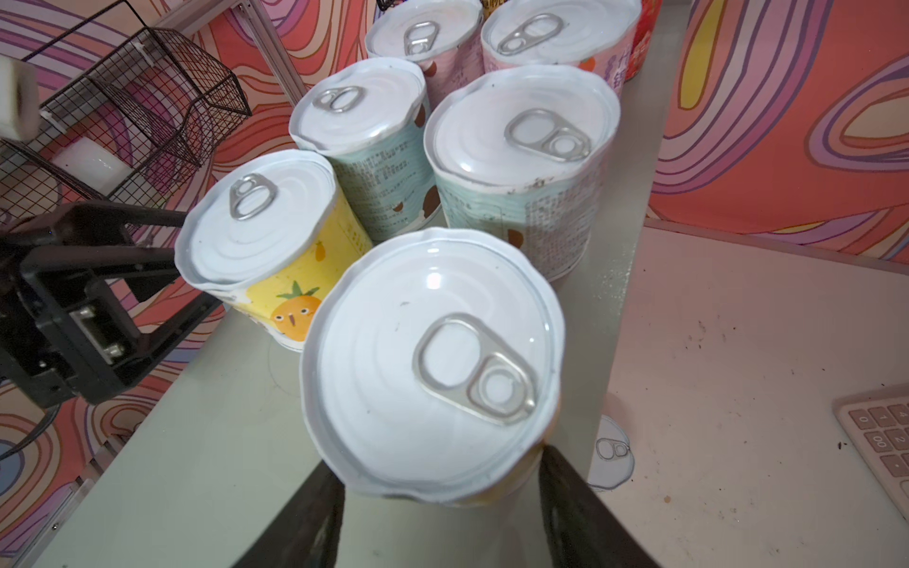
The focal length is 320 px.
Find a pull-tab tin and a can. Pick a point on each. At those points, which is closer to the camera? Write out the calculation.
Pull-tab tin: at (497, 393), depth ≈ 7.5 cm
Can: at (272, 237), depth ≈ 13.0 cm
Compare the depths: 7.5 < 13.0
Closer: pull-tab tin
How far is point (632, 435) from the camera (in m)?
0.410
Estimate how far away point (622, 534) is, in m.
0.063
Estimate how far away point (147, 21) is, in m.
0.504
